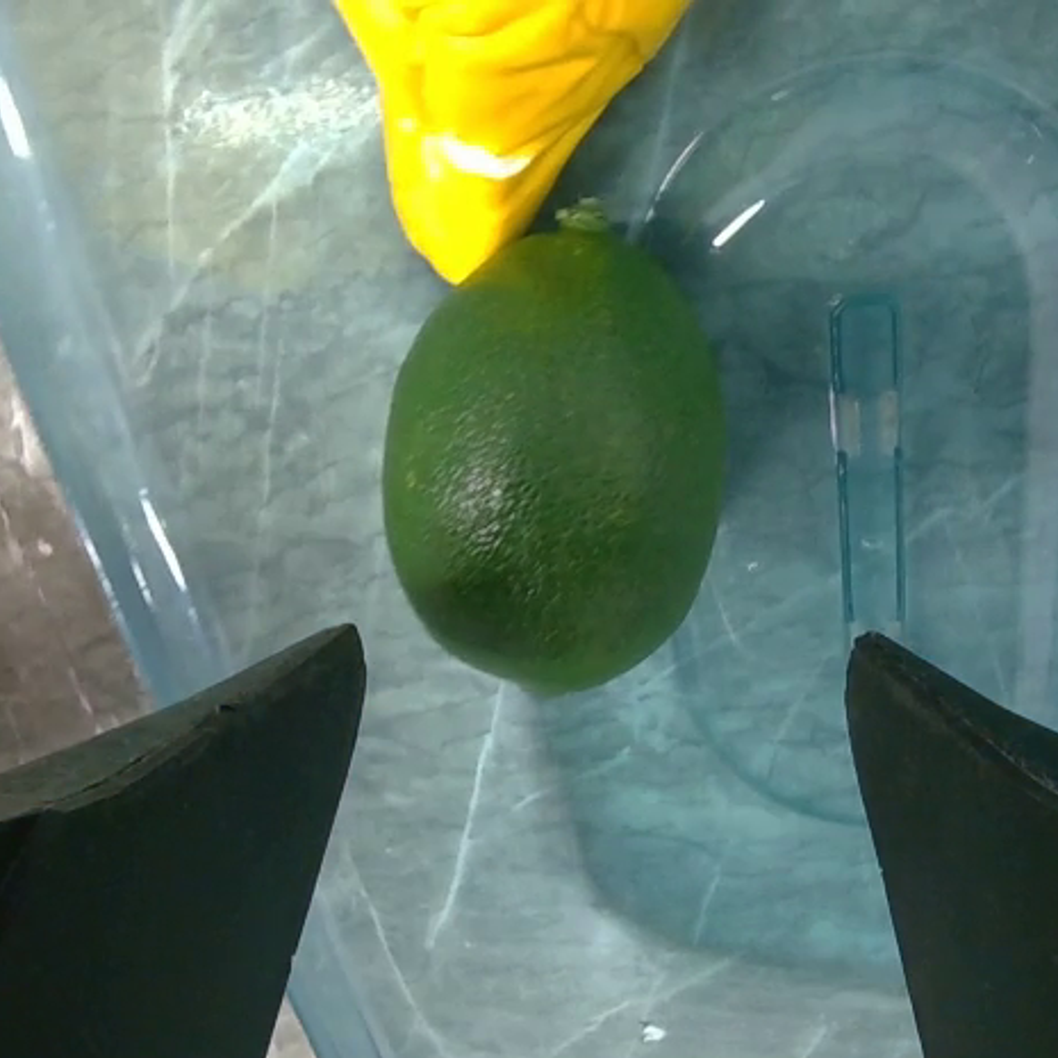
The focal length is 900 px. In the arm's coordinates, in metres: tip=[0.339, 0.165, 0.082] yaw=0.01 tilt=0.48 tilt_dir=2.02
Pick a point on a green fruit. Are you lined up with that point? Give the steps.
Green fruit: pixel (558, 437)
Where the gripper would land: (615, 616)
Offset right in the image ≈ -0.009 m
Offset up in the image ≈ 0.033 m
Image right, in the arm's axes = (cos(yaw), sin(yaw)) = (cos(0.01), sin(0.01)) = (1.000, 0.010)
Image up, in the arm's axes = (-sin(yaw), cos(yaw)) = (-0.010, 1.000)
Move = offset right · image right + offset up · image up = -0.009 · (1.000, 0.010) + 0.033 · (-0.010, 1.000) = (-0.009, 0.033) m
Goal = tip + move = (0.339, 0.165) + (-0.009, 0.033) = (0.330, 0.198) m
Distance to move = √((-0.009)² + 0.033²) = 0.034 m
Lined up (within 0.02 m)? 0.034 ≥ 0.02, so no
